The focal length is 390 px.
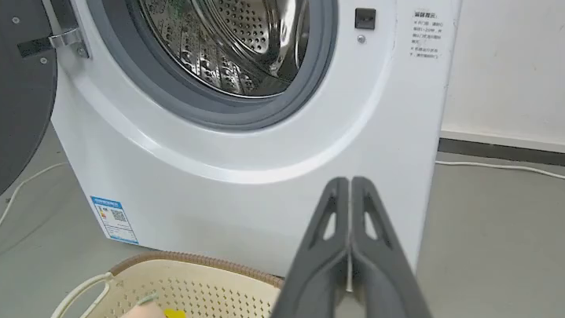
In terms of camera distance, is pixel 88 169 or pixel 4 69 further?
pixel 88 169

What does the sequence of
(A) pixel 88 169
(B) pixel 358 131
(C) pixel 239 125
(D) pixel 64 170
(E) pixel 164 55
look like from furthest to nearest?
1. (D) pixel 64 170
2. (A) pixel 88 169
3. (E) pixel 164 55
4. (C) pixel 239 125
5. (B) pixel 358 131

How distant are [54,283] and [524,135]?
3.553ft

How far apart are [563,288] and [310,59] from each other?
61.4 centimetres

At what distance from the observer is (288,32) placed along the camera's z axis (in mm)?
835

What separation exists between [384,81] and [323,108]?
0.094 meters

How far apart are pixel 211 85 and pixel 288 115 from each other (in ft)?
0.538

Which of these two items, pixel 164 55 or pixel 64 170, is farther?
pixel 64 170

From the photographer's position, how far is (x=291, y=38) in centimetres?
84.2

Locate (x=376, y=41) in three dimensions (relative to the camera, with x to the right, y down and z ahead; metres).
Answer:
(0.104, -0.131, 0.418)

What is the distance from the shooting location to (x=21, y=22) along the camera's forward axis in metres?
0.516

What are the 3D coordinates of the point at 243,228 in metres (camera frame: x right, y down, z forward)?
(-0.063, 0.113, 0.645)

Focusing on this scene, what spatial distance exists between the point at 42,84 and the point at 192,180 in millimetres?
232

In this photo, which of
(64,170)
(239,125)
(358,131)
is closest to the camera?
(358,131)

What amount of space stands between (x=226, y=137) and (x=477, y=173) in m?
0.680

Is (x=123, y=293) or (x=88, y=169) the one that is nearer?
(x=123, y=293)

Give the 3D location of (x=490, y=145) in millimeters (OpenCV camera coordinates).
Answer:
(542, -36, 941)

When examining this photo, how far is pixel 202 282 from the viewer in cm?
60.1

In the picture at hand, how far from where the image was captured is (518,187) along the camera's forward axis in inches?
34.16

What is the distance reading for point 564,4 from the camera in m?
0.726

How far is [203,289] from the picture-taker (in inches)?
23.95

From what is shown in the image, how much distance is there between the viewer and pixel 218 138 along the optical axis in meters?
0.582

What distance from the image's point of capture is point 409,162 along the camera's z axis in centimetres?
46.1
